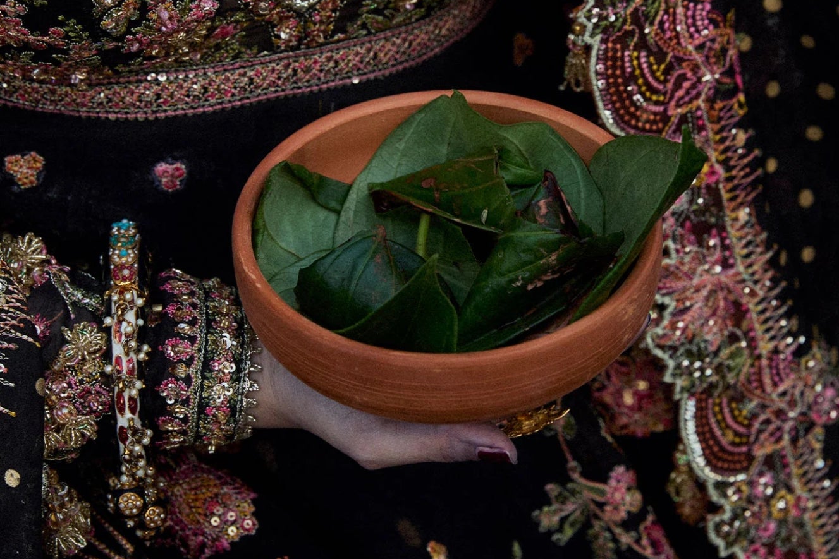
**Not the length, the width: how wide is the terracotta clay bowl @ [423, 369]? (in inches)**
5.6

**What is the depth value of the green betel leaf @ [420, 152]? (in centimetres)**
67.7

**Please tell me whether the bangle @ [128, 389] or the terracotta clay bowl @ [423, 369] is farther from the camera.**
bangle

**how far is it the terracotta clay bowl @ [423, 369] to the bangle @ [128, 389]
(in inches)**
7.2

